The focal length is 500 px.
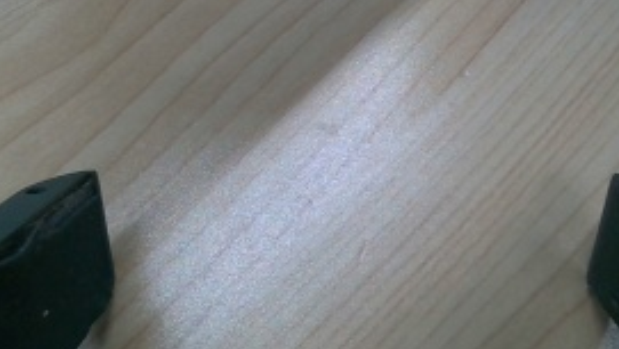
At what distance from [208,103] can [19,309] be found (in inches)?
2.60

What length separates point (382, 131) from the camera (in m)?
0.12

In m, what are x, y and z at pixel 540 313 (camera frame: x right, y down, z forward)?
(0.047, 0.029, 0.099)

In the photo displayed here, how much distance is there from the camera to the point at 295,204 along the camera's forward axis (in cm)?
10.9

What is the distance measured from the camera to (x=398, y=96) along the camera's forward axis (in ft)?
0.40

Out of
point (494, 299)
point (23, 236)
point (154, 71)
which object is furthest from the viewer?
point (154, 71)

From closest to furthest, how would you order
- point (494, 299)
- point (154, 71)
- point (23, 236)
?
point (23, 236)
point (494, 299)
point (154, 71)

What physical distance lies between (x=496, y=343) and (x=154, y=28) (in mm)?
110

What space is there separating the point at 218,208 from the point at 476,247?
5.6 cm

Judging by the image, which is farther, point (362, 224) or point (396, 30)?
point (396, 30)

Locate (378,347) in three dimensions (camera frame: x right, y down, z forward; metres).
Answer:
(0.014, 0.034, 0.096)

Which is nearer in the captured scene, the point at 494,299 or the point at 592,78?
the point at 494,299

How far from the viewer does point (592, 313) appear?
99 millimetres

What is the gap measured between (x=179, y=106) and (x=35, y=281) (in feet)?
0.20

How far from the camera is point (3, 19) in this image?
0.425ft

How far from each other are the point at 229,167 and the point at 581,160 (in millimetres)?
81

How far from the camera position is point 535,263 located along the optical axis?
0.10m

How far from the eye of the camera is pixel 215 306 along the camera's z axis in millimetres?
99

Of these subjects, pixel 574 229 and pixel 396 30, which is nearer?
pixel 574 229

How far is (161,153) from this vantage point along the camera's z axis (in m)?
0.11

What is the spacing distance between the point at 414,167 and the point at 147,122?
63 millimetres

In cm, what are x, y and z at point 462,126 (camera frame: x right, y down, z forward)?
(3.6, -1.1, 11.8)

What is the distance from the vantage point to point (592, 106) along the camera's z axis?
12.0cm
